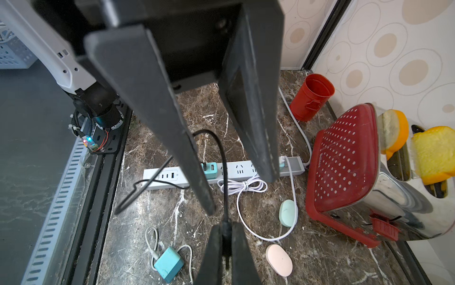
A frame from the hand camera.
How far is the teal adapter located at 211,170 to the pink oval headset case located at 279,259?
Somewhere around 23.3 centimetres.
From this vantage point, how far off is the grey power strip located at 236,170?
About 42.3 centimetres.
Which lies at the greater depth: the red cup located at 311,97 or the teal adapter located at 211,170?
The red cup is deeper.
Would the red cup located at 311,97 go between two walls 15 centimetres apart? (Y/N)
Y
